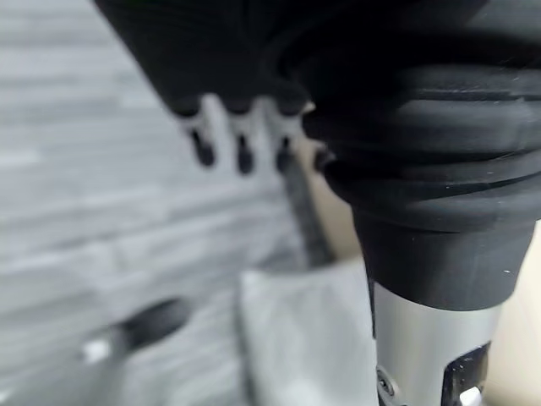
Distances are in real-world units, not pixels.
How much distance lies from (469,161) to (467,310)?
46 mm

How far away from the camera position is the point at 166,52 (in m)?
0.070

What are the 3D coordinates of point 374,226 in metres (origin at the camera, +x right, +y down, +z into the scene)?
(0.029, 0.002, 0.079)

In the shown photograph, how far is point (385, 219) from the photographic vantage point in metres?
0.070

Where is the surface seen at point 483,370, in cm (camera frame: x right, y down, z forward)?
(6.9, 5.1, 8.8)

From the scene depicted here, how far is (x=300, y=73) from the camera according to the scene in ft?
0.214

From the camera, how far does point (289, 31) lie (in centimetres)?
5.7

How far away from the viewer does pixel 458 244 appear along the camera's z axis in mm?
69

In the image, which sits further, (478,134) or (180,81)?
(180,81)

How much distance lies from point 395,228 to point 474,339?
0.149 ft

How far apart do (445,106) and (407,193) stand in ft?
0.064

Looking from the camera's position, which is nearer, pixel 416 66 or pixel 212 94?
pixel 416 66

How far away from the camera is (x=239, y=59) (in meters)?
0.074

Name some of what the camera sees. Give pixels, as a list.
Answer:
- white cushion (304, 339)

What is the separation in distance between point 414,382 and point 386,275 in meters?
0.043

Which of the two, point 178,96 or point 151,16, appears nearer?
point 151,16

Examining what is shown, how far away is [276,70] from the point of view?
69 millimetres

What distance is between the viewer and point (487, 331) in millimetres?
82
